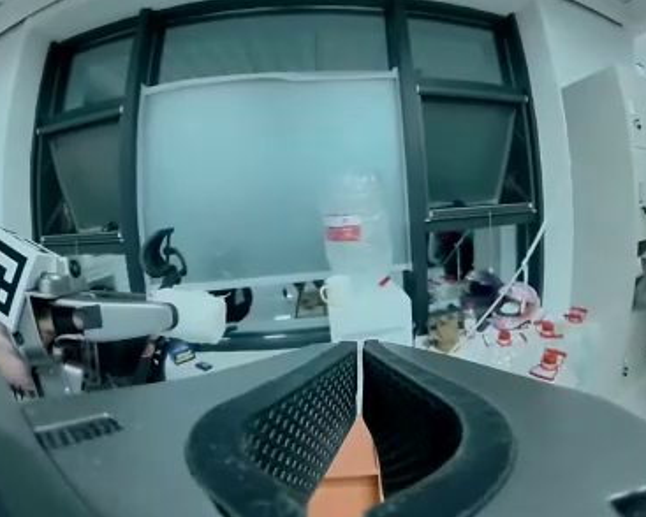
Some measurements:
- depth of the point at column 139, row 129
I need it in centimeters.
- around 136.9 cm
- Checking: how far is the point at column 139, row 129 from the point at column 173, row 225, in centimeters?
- around 62.7 cm
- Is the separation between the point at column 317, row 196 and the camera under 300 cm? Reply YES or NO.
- YES
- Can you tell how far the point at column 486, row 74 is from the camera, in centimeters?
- around 141.8 cm
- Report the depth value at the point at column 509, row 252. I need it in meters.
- around 1.782 m
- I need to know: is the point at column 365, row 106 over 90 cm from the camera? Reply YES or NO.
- YES
